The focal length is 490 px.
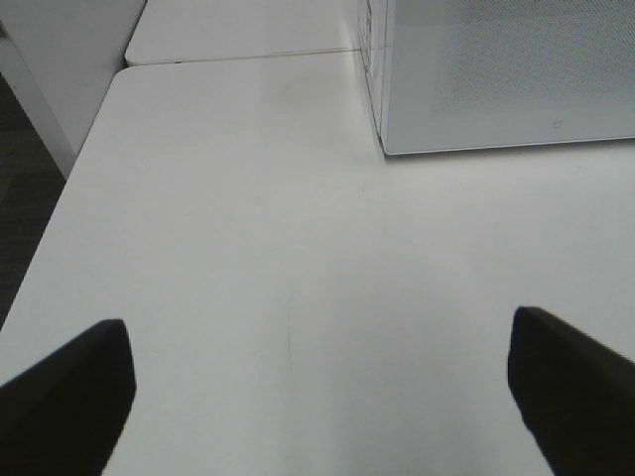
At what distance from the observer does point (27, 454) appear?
0.260 ft

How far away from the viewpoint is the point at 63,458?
3.57 inches

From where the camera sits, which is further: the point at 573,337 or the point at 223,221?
the point at 223,221

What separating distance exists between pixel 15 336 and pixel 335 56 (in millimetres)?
499

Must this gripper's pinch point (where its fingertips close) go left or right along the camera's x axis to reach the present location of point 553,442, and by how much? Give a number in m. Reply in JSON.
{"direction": "right", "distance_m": 0.049}

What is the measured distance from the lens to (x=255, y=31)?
73.7 cm

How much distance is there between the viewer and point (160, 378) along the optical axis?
1.256 feet

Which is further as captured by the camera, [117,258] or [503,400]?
[117,258]

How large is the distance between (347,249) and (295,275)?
0.06 meters

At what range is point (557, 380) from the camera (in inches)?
3.92

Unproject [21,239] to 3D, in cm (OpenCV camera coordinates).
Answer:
(-85.8, 6.7, 144.2)

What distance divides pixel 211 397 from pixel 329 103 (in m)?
0.38

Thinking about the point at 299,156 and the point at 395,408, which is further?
the point at 299,156

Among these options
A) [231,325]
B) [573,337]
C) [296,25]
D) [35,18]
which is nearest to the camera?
[573,337]

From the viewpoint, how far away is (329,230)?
0.47 metres

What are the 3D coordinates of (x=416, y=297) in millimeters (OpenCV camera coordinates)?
(85, 69, 415)

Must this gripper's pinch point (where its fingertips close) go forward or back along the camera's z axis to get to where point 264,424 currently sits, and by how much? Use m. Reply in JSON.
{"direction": "forward", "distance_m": 0.233}

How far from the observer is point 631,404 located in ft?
0.26

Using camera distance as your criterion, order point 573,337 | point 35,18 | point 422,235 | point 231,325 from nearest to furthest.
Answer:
point 573,337
point 231,325
point 422,235
point 35,18

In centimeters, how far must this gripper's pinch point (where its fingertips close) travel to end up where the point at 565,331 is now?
5.6

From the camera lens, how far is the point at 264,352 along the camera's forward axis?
0.39 metres

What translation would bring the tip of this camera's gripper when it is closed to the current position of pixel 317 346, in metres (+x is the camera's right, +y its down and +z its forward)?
(0.002, 0.072, 0.270)

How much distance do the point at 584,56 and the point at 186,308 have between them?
0.41 metres

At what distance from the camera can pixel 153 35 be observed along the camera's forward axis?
748mm

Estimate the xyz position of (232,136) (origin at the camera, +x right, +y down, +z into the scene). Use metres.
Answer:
(-0.098, -0.094, 0.578)

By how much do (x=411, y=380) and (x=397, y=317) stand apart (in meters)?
0.05

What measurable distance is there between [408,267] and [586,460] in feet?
1.14
